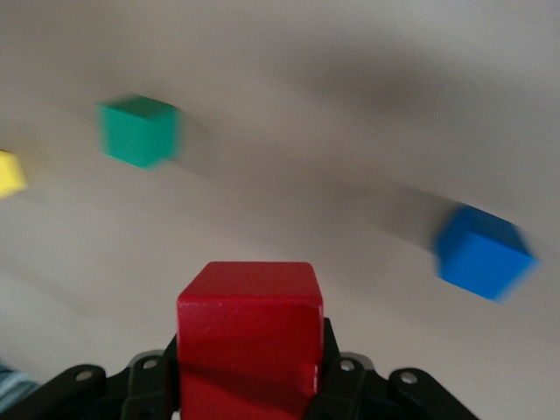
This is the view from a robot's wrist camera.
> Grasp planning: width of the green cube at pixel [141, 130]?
70mm
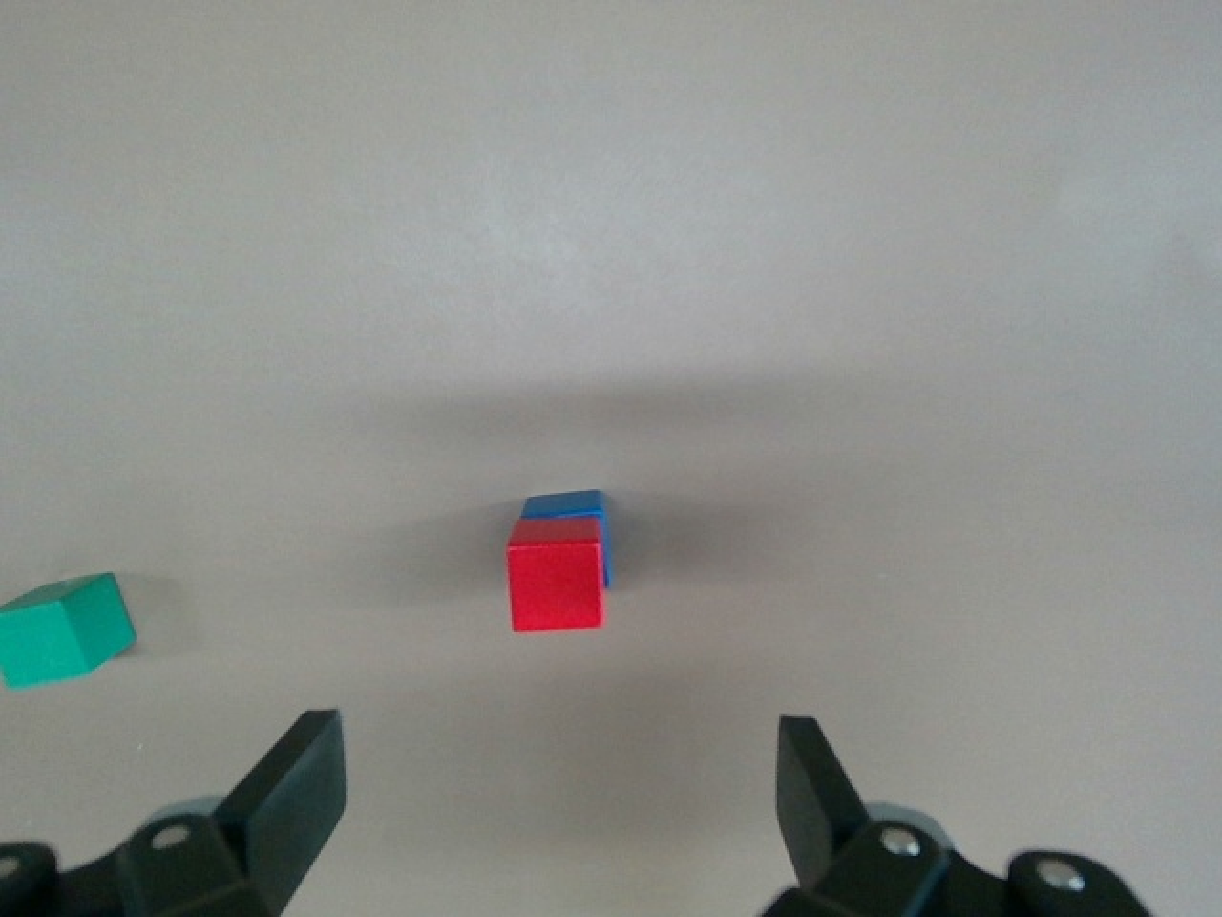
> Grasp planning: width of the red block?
48mm
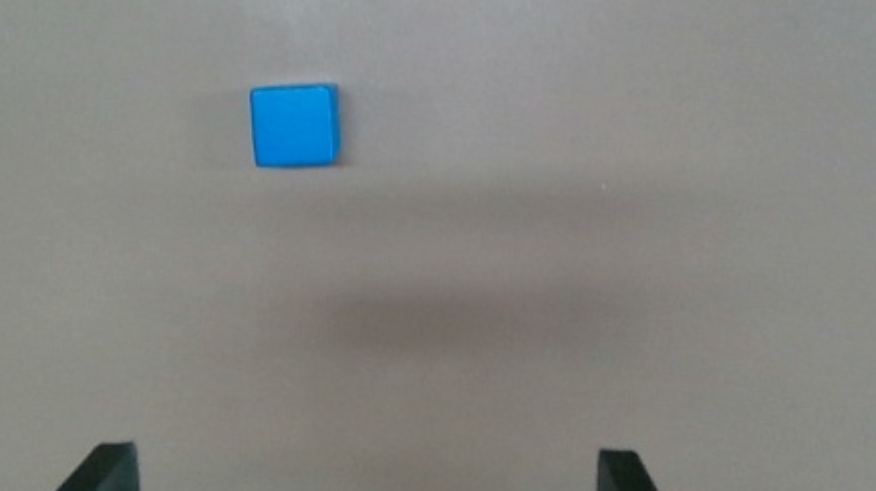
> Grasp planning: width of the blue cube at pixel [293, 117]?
54mm
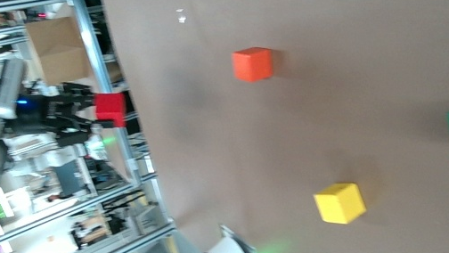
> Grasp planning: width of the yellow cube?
72mm
